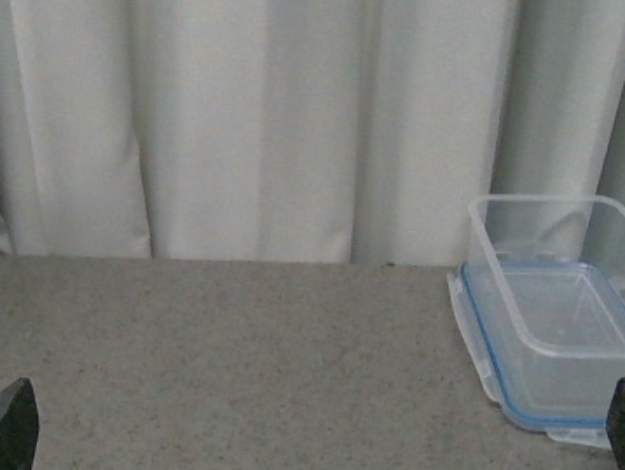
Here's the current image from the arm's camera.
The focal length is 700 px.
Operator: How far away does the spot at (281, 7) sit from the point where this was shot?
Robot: 54.6 centimetres
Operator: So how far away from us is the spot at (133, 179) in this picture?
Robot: 62.3 centimetres
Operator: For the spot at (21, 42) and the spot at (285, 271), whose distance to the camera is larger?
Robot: the spot at (285, 271)
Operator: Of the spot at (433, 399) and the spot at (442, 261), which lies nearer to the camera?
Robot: the spot at (433, 399)
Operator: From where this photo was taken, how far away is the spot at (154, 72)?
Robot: 58.0 centimetres
